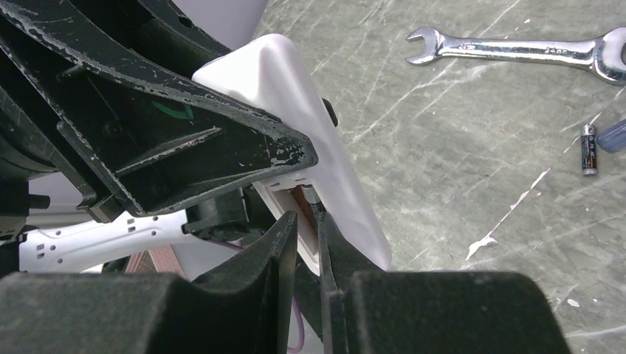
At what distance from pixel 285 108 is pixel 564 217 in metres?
0.289

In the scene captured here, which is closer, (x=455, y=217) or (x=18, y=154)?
(x=18, y=154)

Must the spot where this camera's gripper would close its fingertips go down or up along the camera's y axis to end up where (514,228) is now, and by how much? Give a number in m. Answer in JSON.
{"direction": "down", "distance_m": 0.033}

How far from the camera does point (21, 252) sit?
37.2 centimetres

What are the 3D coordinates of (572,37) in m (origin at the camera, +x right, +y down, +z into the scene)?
(0.228, -0.124, 0.285)

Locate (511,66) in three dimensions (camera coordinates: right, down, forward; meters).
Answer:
(0.191, -0.108, 0.315)

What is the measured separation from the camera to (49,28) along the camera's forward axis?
10.0 centimetres

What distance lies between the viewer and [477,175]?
330mm

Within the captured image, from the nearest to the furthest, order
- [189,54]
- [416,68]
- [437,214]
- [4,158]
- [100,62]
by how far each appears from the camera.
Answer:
[100,62], [189,54], [4,158], [437,214], [416,68]

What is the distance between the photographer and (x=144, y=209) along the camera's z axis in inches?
5.32

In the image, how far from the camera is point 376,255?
0.158 metres

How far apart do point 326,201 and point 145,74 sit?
0.085 m

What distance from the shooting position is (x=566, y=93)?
0.285m

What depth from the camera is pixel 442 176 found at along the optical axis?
35.3 centimetres

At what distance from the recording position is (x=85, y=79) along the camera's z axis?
0.380 ft

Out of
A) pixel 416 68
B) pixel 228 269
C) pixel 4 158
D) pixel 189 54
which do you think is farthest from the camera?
pixel 416 68

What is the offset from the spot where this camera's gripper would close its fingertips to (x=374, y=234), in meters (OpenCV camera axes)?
(0.033, 0.009, 0.005)

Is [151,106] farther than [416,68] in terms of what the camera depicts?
No

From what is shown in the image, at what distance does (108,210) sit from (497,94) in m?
0.342

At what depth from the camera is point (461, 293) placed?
0.032 metres

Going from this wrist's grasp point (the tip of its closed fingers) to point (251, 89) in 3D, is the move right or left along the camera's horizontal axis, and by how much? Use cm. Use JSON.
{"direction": "left", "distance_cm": 1.9}

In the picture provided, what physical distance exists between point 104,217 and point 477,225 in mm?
320

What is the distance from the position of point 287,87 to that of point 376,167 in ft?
0.989

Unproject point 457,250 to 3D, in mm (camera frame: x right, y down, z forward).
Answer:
(147, 79, 338)

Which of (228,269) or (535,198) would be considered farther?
(535,198)

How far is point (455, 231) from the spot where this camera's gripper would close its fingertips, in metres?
0.248

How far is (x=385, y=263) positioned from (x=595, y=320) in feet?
0.772
